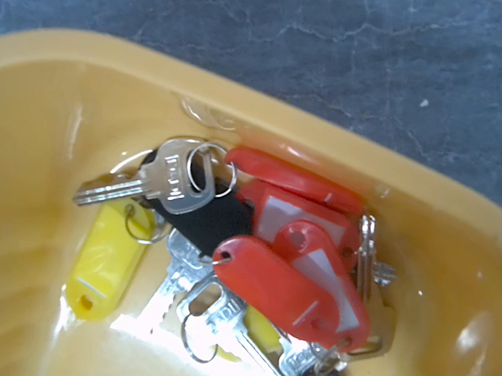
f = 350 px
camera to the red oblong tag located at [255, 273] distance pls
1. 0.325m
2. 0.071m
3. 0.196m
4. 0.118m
4.
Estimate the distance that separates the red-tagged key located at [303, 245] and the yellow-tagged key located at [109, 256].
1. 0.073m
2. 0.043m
1.
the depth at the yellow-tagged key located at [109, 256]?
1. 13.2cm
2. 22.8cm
1.
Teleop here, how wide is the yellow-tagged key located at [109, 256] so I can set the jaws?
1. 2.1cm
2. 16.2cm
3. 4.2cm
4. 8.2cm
1.
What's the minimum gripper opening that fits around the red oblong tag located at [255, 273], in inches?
0.7in
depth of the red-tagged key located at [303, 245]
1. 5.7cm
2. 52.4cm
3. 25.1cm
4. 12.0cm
4.
